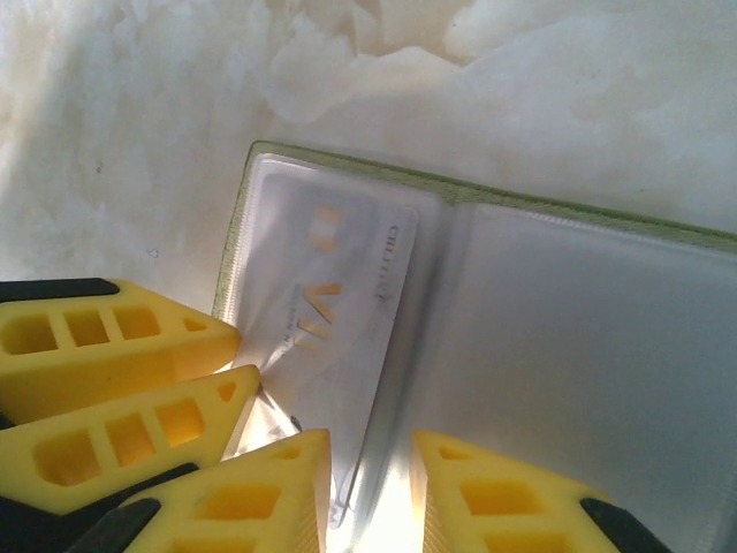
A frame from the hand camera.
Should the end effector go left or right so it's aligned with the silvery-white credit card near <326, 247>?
left

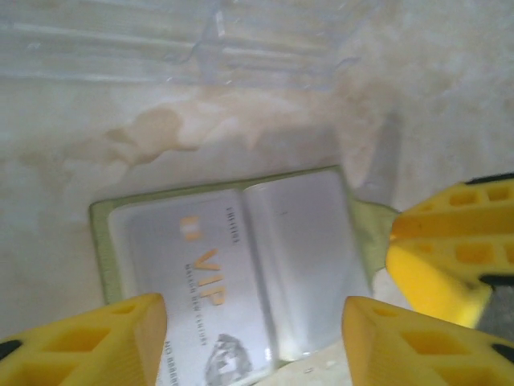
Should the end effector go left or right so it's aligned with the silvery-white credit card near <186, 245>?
left

